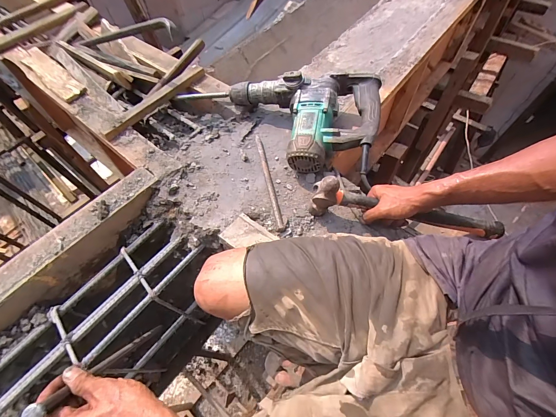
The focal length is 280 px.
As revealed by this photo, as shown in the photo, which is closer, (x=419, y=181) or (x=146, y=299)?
(x=146, y=299)

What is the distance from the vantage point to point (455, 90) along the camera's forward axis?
54.33 inches

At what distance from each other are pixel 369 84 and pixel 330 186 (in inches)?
11.16

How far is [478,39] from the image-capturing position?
1.506 metres

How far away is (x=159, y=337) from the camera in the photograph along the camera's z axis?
66.9 centimetres

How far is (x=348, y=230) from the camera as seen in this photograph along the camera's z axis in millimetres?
556

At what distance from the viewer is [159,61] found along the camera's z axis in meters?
0.865

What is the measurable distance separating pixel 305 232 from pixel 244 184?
0.178m

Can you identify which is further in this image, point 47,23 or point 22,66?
point 47,23

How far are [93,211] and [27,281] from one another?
0.164 meters

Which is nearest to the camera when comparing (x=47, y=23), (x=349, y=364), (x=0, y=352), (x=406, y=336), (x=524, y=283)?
(x=524, y=283)

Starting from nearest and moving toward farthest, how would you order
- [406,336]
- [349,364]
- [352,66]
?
[406,336] → [349,364] → [352,66]

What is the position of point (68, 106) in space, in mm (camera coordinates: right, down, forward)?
(-571, -279, 763)

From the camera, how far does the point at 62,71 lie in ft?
2.706

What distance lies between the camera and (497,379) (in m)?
0.258

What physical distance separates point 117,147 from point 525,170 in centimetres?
79.7

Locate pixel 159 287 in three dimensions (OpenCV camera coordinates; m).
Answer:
(-0.230, 0.152, 0.543)

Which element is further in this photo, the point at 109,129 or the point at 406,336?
the point at 109,129

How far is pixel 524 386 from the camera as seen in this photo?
23.5cm

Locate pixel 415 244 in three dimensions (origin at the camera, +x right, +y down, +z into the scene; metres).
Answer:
(0.203, 0.053, 0.413)

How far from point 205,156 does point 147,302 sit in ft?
1.113

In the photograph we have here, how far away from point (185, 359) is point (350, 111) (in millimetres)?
805

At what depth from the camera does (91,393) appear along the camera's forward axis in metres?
0.311
